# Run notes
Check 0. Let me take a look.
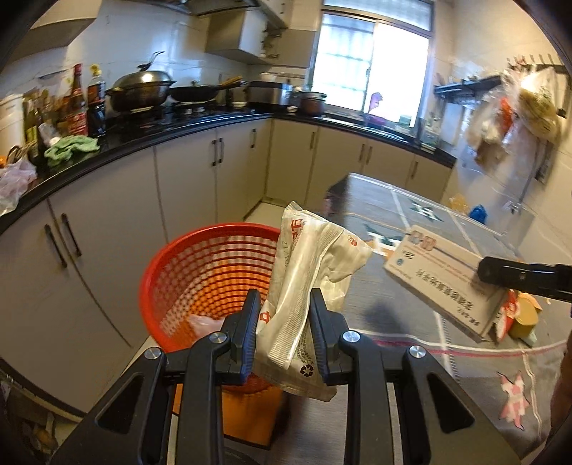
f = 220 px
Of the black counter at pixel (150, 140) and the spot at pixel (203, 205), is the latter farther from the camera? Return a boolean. True
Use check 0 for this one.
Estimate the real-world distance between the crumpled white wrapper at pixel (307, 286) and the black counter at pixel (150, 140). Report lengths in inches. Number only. 27.2
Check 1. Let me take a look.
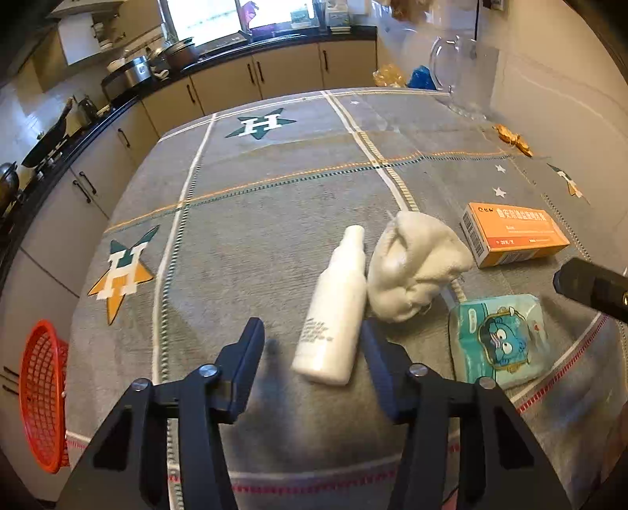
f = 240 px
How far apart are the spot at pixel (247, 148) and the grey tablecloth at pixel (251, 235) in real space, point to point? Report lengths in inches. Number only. 6.0
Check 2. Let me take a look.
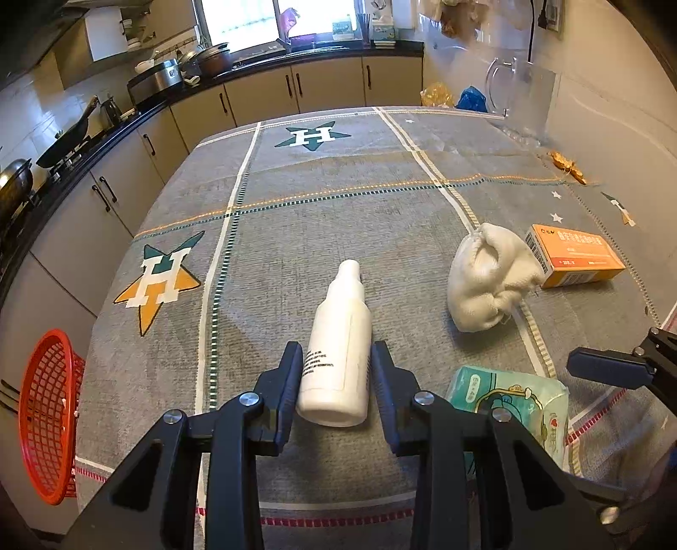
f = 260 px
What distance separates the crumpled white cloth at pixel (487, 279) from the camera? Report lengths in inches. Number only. 4.1
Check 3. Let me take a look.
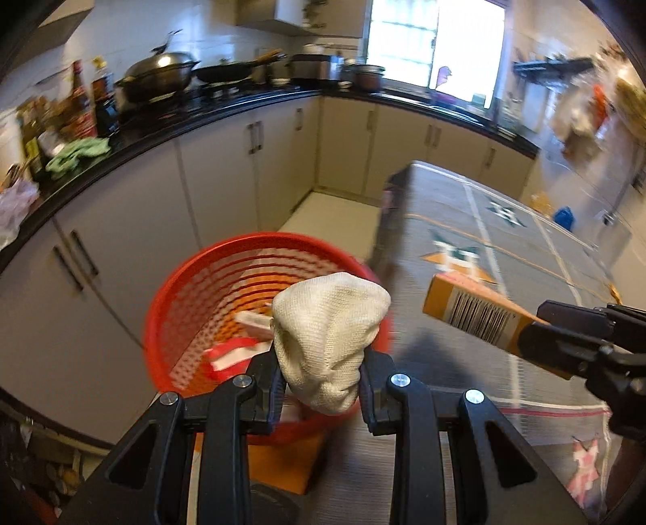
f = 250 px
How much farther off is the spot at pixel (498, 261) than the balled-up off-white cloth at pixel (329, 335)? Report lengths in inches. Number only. 7.6
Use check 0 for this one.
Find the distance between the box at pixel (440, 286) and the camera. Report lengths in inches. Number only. 5.3
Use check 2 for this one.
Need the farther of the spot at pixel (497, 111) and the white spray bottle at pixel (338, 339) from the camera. spot at pixel (497, 111)
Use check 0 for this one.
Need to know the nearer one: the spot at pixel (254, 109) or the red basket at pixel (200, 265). red basket at pixel (200, 265)
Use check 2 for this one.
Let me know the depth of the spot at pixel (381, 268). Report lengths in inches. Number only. 6.9
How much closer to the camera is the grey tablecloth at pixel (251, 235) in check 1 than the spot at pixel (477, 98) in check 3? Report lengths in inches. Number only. 44.5
